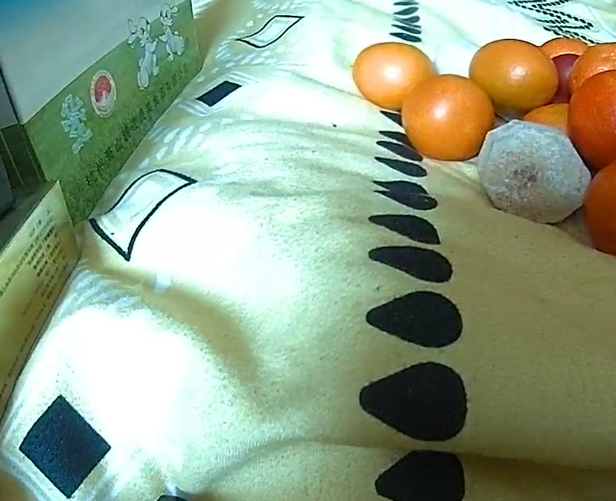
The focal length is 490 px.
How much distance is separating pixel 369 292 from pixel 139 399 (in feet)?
0.184

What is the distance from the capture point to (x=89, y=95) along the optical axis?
0.184 metres

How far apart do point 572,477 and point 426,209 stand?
82 mm

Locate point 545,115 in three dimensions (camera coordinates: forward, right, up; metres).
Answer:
(0.167, 0.087, 0.056)

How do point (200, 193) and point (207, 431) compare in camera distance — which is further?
point (200, 193)

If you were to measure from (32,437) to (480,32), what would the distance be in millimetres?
318

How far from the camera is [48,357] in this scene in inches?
4.31

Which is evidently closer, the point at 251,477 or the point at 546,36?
the point at 251,477

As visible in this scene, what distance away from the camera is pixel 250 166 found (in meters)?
0.164

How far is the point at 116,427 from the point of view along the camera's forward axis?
101 millimetres

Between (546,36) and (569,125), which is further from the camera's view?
(546,36)

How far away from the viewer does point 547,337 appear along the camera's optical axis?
9.2 centimetres

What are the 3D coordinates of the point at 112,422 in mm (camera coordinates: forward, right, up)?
(102, -47, -37)

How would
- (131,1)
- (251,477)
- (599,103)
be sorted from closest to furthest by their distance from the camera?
(251,477), (599,103), (131,1)

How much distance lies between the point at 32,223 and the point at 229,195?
6.4 cm

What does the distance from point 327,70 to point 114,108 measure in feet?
0.347

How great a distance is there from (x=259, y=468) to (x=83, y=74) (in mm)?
169

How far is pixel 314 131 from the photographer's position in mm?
193

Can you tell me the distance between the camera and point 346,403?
0.274ft

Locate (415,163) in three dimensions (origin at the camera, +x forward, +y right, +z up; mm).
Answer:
(178, 38, 33)

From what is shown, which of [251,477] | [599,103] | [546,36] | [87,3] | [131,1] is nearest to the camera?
[251,477]

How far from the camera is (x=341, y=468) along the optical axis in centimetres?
8.7

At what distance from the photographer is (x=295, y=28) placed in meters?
0.292
